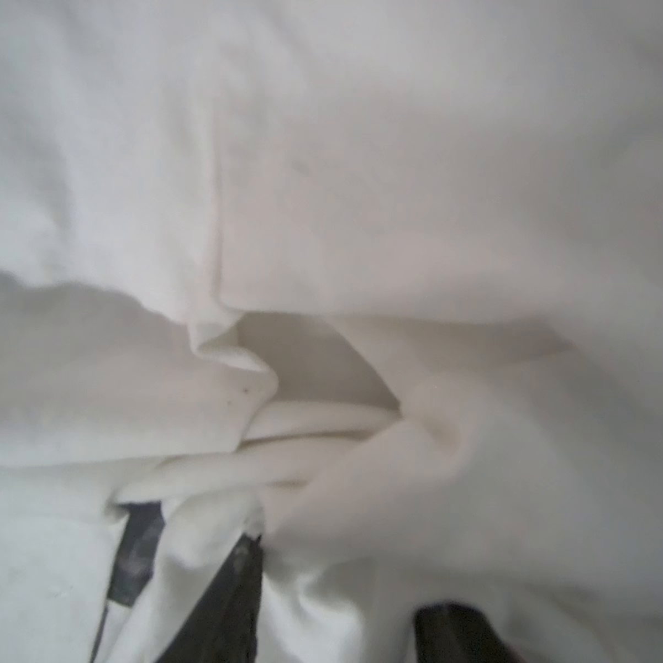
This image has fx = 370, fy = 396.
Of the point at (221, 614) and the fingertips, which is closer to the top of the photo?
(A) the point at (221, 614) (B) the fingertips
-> (B)
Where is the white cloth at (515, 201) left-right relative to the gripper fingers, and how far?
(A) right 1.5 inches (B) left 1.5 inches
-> (A)
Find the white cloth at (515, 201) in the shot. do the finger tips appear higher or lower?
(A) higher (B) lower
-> (B)
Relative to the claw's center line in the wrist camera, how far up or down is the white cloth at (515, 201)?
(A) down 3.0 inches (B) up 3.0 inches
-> (B)
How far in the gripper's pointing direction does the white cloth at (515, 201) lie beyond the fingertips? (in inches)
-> 0.7 inches
